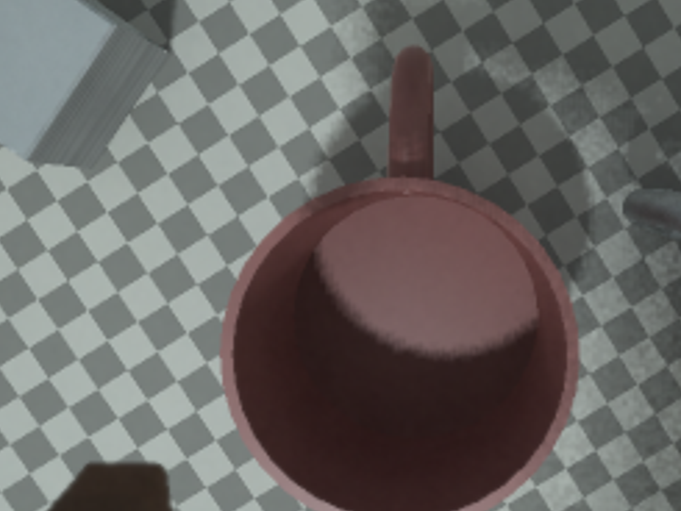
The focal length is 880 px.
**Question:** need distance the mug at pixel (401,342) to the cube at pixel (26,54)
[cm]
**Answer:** 13.7

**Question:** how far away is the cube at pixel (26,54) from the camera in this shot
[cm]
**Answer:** 25.6

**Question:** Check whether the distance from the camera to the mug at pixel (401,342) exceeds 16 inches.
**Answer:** No.

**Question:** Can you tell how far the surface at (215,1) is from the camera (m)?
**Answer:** 0.295

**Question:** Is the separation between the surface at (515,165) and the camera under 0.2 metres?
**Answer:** No.

